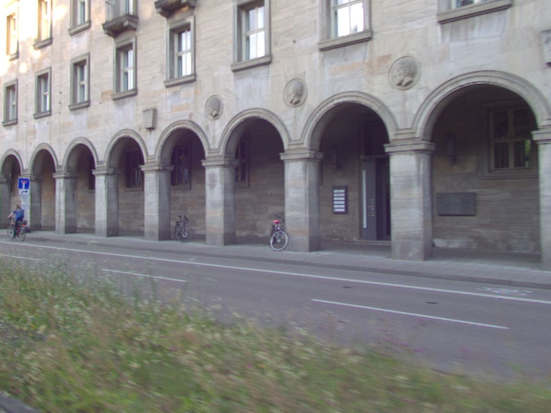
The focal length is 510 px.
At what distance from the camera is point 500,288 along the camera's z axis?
36.4 ft

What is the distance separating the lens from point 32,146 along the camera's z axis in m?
26.8

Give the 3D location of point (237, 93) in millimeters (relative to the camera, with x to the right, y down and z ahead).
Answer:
(-1388, -3982, 18334)

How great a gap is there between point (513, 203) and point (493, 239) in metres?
1.24

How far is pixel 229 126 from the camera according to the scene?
1853 cm

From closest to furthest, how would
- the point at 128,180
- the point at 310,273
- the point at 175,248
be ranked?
the point at 310,273 → the point at 175,248 → the point at 128,180

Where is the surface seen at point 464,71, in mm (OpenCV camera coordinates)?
(4882, -3457, 13995)

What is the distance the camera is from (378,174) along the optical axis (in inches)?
753

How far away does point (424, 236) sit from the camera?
48.1 feet

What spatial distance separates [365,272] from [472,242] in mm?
5583

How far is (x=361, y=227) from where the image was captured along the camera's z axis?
764 inches

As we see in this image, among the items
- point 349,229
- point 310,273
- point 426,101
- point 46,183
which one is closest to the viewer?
point 310,273

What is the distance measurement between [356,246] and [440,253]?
3.18m

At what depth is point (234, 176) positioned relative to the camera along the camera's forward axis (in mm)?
19335

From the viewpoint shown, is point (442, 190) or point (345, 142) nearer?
point (442, 190)

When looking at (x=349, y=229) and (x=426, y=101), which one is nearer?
(x=426, y=101)

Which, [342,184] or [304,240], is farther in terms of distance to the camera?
[342,184]

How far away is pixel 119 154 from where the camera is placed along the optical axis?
23288 mm

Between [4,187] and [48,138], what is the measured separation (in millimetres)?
6324

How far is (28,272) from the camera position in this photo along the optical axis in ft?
36.8

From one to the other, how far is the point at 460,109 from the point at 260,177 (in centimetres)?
835

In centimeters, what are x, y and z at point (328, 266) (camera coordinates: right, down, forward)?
(139, 157, 1434)

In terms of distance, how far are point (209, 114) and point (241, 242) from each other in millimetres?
5102
